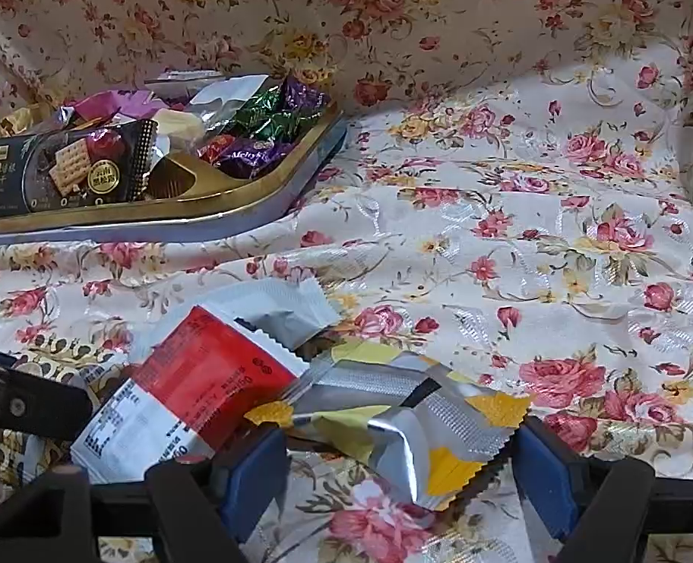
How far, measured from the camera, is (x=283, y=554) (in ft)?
0.460

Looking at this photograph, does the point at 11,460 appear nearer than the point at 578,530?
No

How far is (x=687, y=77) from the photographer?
1.002 ft

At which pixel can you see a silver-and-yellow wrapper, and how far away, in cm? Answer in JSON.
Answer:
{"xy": [414, 428], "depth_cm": 13.9}

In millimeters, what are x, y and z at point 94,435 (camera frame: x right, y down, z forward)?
(-81, 48, 164)

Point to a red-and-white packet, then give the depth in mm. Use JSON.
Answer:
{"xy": [209, 382], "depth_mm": 172}

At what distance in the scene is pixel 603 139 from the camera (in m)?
0.349

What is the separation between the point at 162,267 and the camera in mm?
272

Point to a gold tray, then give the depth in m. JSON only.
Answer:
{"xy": [239, 200], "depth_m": 0.271}

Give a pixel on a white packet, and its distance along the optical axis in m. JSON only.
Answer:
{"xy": [270, 302], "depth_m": 0.204}

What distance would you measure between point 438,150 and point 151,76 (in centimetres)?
25.9

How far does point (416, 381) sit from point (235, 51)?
354mm

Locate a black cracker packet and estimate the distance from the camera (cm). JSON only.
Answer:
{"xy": [68, 173], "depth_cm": 29.7}

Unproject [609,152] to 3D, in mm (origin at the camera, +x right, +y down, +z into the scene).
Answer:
(176, -89, 347)

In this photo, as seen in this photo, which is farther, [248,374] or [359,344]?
[359,344]

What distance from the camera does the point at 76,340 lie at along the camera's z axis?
0.238 meters

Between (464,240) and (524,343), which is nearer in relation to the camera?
(524,343)

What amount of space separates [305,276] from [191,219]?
66 millimetres

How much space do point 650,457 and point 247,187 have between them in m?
0.211

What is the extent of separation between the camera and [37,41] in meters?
0.436

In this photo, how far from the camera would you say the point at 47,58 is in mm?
445

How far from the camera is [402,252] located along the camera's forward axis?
246 millimetres
